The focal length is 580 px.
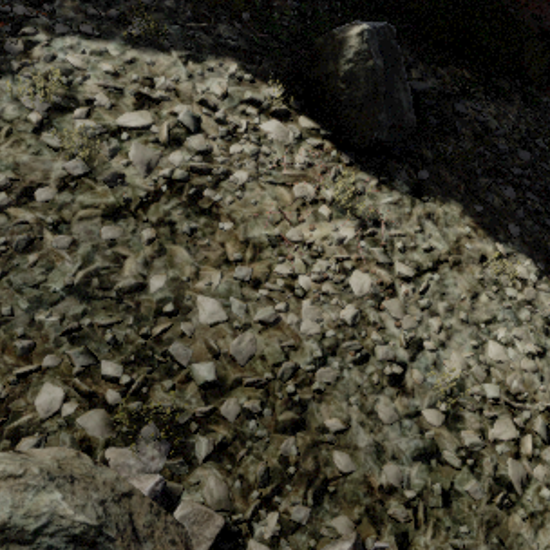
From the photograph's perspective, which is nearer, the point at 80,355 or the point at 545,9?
the point at 80,355

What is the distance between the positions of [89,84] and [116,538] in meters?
3.74

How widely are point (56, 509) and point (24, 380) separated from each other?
1360 mm

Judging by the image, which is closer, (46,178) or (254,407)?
(254,407)

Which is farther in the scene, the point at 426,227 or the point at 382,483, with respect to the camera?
the point at 426,227

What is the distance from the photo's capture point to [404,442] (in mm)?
3814

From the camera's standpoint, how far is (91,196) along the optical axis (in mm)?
4264

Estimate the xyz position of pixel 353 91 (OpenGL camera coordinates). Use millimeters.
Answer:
(667, 1514, -4885)

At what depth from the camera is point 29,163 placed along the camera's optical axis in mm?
4288

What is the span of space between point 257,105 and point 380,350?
248cm

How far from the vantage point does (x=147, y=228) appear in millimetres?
4215

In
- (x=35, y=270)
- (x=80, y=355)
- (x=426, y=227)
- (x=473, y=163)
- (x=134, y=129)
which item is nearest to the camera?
(x=80, y=355)

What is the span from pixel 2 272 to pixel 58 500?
6.45 ft

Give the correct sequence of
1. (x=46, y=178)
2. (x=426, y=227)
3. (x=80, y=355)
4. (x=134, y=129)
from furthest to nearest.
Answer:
(x=426, y=227) → (x=134, y=129) → (x=46, y=178) → (x=80, y=355)

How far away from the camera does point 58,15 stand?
206 inches

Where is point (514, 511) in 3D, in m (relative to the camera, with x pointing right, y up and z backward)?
(1.64, -1.61, -3.75)

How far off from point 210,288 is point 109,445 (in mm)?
1267

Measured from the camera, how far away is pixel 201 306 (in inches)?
157

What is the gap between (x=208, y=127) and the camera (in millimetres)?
4960

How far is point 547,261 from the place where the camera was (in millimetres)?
5222

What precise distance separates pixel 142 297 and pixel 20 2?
120 inches

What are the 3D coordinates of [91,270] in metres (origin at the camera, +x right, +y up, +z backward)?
(-1.20, 0.02, -3.93)

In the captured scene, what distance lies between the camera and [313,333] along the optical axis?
13.4 ft
